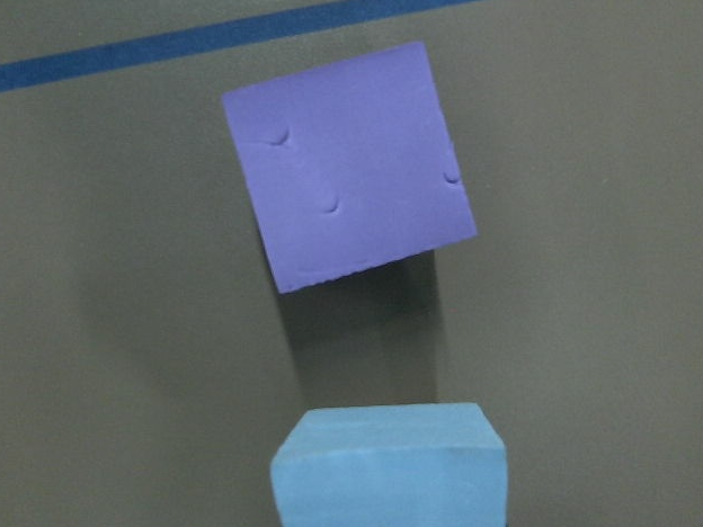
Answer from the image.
Input: Could you work out the distance between the purple block seen at (x=349, y=166) and the blue block seen at (x=390, y=465), in mm?
Output: 80 millimetres
Input: Could you work out the distance between the spot at (x=64, y=476) and the spot at (x=442, y=230), in mm?
Output: 178 millimetres
Input: Could you work out the distance between the spot at (x=628, y=36) and the spot at (x=498, y=449), in mm?
Output: 185 millimetres
Input: Could you work out the distance between the spot at (x=686, y=135) and the spot at (x=531, y=359), in mm?
Output: 116 millimetres
Input: Find the depth of the purple block seen at (x=349, y=166). I need it in mm.
Output: 148 millimetres
